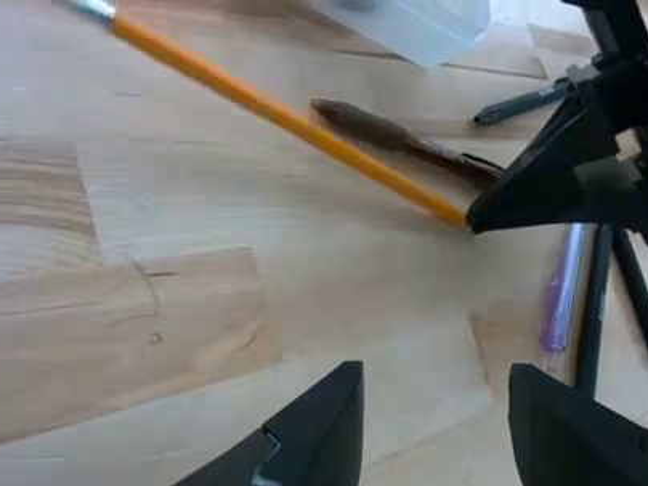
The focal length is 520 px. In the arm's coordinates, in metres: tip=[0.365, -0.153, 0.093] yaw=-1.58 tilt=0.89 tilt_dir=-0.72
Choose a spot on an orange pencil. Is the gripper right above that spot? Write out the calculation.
Orange pencil: pixel (130, 31)
Spot straight below the gripper: (257, 407)
Error right in the image ~ -0.054 m
Error up in the image ~ 0.131 m
Image right, in the arm's axes = (cos(yaw), sin(yaw)) = (cos(-1.58), sin(-1.58)) = (-0.009, -1.000)
Image up, in the arm's axes = (-sin(yaw), cos(yaw)) = (1.000, -0.009)
Move = error right * image right + error up * image up = -0.054 * (-0.009, -1.000) + 0.131 * (1.000, -0.009) = (0.131, 0.053) m
Target = tip + move = (0.365, -0.153) + (0.131, 0.053) = (0.496, -0.100) m
Length of the move = sqrt(0.131**2 + 0.053**2) = 0.141 m
Lined up (within 0.02 m)? 0.141 >= 0.02, so no
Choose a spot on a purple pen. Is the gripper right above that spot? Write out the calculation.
Purple pen: pixel (565, 275)
Spot straight below the gripper: (257, 407)
Error right in the image ~ 0.173 m
Error up in the image ~ 0.080 m
Image right, in the arm's axes = (cos(yaw), sin(yaw)) = (cos(-1.58), sin(-1.58)) = (-0.009, -1.000)
Image up, in the arm's axes = (-sin(yaw), cos(yaw)) = (1.000, -0.009)
Move = error right * image right + error up * image up = 0.173 * (-0.009, -1.000) + 0.080 * (1.000, -0.009) = (0.078, -0.174) m
Target = tip + move = (0.365, -0.153) + (0.078, -0.174) = (0.443, -0.327) m
Length of the move = sqrt(0.078**2 + (-0.174)**2) = 0.191 m
Lined up (within 0.02 m)? 0.191 >= 0.02, so no
